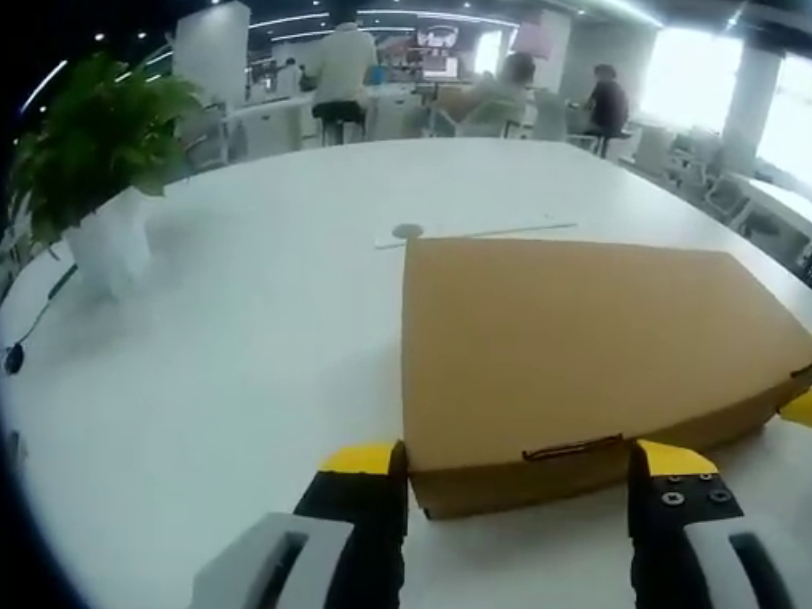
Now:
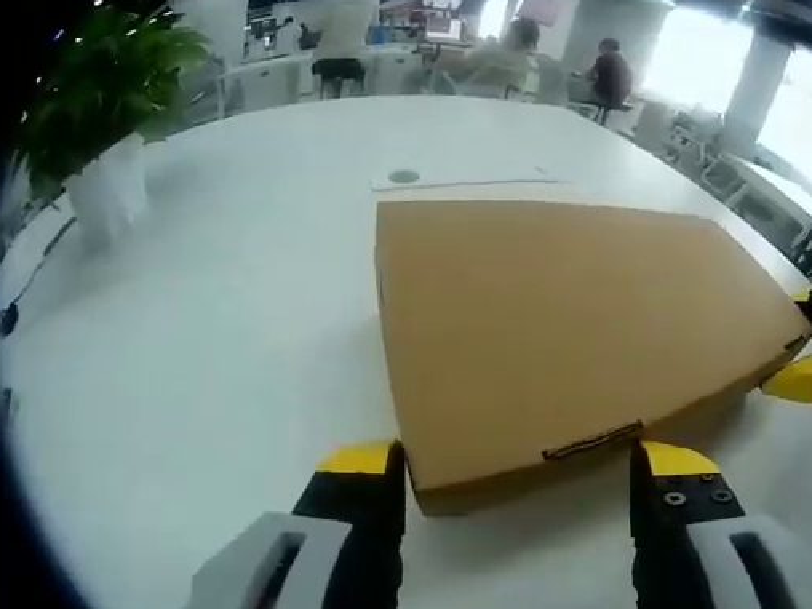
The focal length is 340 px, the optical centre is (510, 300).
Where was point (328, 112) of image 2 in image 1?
[332, 159]
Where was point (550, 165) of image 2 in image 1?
[557, 205]
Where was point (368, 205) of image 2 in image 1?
[375, 260]
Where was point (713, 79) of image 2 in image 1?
[708, 97]
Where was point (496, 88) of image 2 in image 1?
[496, 126]
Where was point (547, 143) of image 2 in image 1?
[552, 181]
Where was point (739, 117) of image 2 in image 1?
[736, 133]
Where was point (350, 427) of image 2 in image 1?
hidden
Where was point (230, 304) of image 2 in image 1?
[240, 367]
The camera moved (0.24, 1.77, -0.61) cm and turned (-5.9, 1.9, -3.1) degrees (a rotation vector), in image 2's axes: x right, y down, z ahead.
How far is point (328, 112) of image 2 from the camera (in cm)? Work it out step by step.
Same point in image 1: (332, 159)
Lens distortion: too large to triangulate
Depth by eye: about 59.4 cm
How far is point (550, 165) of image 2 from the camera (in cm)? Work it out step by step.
Same point in image 1: (557, 205)
Lens distortion: too large to triangulate
Depth by eye: about 53.9 cm
